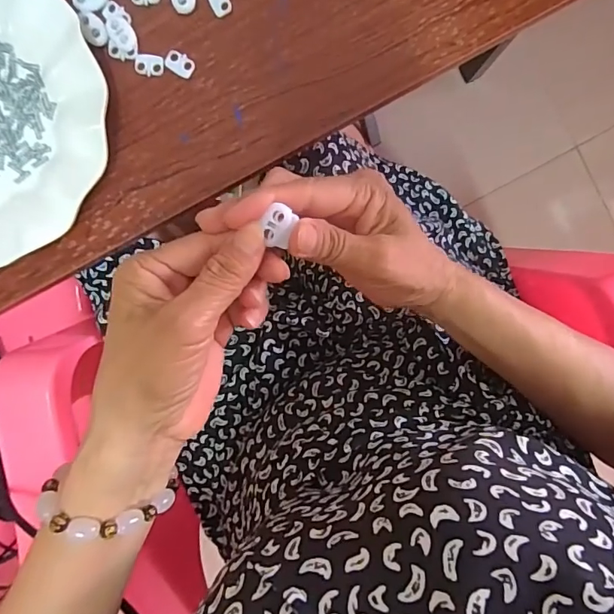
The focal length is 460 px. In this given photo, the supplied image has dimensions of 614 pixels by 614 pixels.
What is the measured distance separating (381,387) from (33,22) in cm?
34.2

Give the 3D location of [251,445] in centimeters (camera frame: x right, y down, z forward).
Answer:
(-4.7, 11.9, 41.0)

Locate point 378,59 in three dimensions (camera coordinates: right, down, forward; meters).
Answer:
(0.048, -0.167, 0.299)

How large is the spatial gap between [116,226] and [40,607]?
21.8 centimetres

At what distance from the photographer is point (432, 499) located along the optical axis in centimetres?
19.9

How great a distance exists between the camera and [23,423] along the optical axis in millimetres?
392

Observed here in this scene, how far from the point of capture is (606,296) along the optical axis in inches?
13.50

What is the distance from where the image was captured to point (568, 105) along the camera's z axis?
778 mm

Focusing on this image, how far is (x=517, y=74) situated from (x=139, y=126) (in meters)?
0.729

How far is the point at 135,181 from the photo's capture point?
31.5cm

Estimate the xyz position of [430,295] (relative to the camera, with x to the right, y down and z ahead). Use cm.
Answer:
(7.6, -0.8, 27.8)

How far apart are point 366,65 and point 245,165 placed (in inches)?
4.17

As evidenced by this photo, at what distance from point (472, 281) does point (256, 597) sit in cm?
20.3

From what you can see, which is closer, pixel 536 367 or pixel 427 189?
pixel 536 367

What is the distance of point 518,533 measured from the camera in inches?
7.08

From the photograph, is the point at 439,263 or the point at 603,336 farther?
the point at 603,336

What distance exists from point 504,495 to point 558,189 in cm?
79.0

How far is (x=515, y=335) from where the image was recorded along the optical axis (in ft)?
0.950

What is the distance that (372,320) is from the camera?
0.407 metres

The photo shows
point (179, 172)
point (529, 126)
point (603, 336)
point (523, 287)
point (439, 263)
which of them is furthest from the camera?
point (529, 126)

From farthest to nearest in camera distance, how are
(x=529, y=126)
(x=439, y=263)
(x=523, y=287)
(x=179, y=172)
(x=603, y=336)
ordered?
(x=529, y=126)
(x=523, y=287)
(x=603, y=336)
(x=179, y=172)
(x=439, y=263)

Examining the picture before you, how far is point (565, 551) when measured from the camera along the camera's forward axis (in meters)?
0.172

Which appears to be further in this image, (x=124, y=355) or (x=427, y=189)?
(x=427, y=189)
